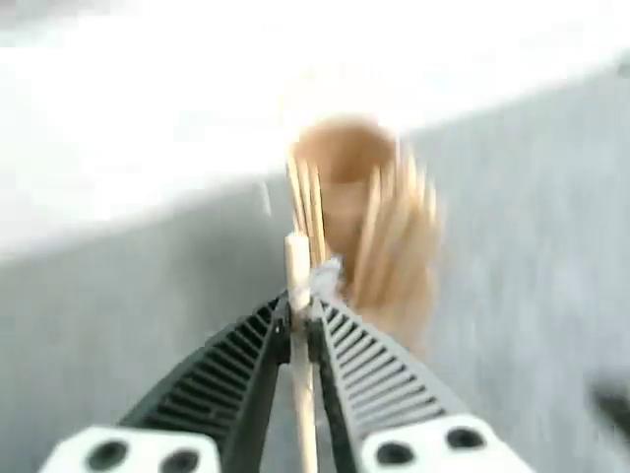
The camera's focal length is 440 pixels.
- the spot at pixel <398, 138> range from camera (millimetres): 521
- camera range to the spot at pixel <286, 428> (millimetres): 351
- the spot at pixel <126, 122> depth (millimetres): 456
- far object the spot at pixel <373, 427> vs the spot at pixel <239, 265>: spot at pixel <239, 265>
- direct distance the spot at pixel <126, 122>–the spot at pixel <398, 138> (millimetres): 297
